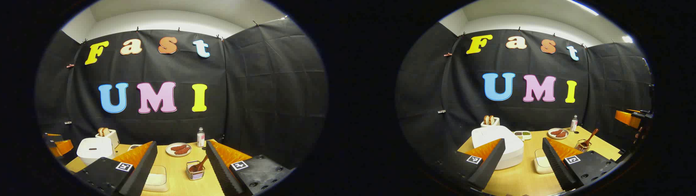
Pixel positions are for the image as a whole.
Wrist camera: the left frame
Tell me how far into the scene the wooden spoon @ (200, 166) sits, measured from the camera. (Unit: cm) 34.5cm
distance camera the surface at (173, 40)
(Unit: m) 0.964m
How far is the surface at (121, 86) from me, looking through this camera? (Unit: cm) 82.8cm
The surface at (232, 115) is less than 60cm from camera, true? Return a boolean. False
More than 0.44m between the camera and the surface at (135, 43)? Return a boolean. True
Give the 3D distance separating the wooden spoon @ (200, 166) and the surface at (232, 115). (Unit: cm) 80.8cm
